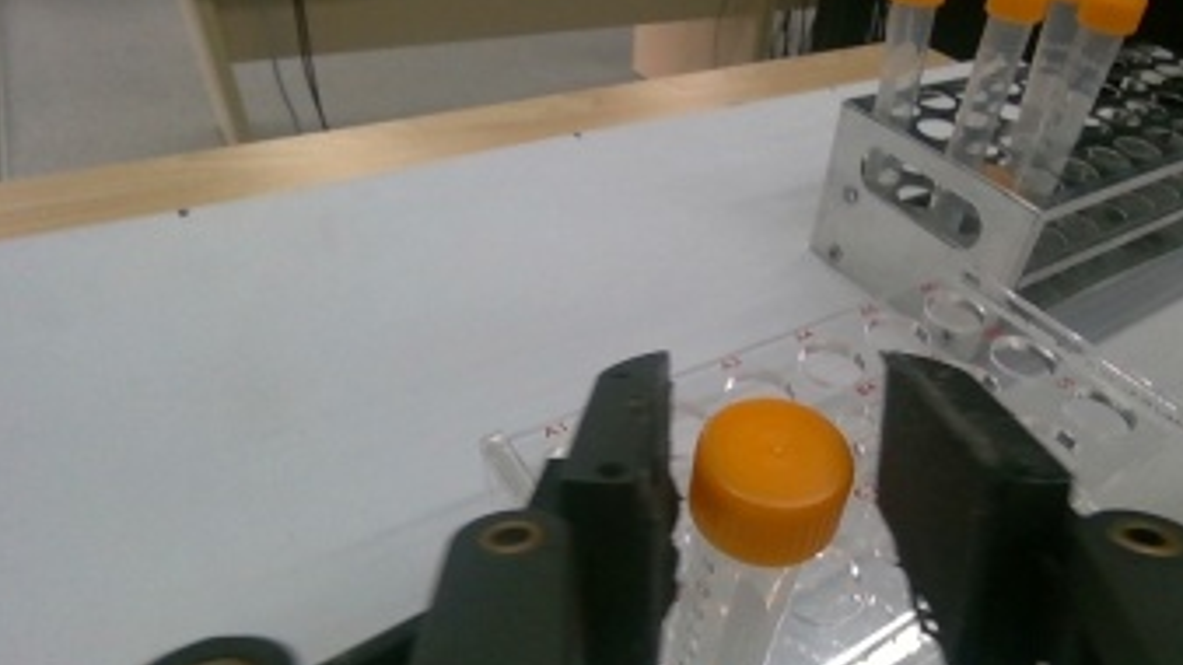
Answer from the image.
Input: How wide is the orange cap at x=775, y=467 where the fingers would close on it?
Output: About 1.7 centimeters.
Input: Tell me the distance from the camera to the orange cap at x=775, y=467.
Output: About 8.3 centimeters.
